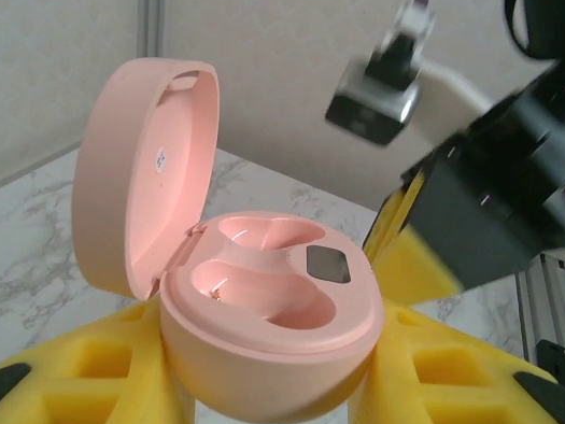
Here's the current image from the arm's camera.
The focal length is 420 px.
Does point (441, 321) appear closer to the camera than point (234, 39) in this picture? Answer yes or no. yes
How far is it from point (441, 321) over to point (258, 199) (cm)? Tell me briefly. About 31.1 centimeters, straight-line.
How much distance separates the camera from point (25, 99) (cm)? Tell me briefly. Approximately 57.8 centimeters.
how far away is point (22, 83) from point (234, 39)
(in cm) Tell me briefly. Roughly 34.7 centimeters.
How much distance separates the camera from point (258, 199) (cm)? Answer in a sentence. I'd estimate 66.8 centimeters.
